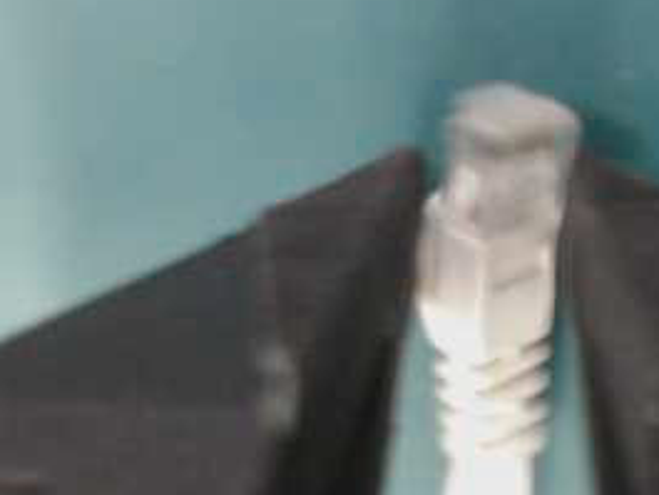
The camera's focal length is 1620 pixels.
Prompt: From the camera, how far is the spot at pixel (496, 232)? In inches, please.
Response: About 6.3 in.

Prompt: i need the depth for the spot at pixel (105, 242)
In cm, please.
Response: About 17.4 cm.

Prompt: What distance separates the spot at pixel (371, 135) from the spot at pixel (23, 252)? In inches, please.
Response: About 1.6 in.

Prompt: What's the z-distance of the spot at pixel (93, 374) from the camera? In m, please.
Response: About 0.091 m.

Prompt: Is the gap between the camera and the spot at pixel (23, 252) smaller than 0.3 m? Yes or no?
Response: Yes.

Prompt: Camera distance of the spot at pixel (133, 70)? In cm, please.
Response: About 16.9 cm.

